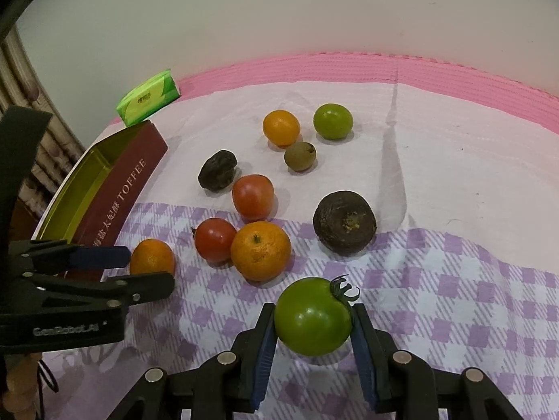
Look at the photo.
Next: the dark wrinkled fruit located at <345, 225> or the green tissue pack located at <158, 90>, which is closer to the camera?
1. the green tissue pack
2. the dark wrinkled fruit
Answer: 2
Ignore everything else; how wide is the dark wrinkled fruit located at <345, 225>?
1. 0.4 in
2. 0.7 in
3. 1.5 in
4. 3.2 in
Answer: 3
I'm trying to figure out if the green fruit located at <300, 154> or the green tomato located at <311, 321> is closer to the camera. Which?
1. the green fruit
2. the green tomato
Answer: 2
In the real world, how wide is the green tomato located at <311, 321>?
1. 1.2 in
2. 1.9 in
Answer: 1
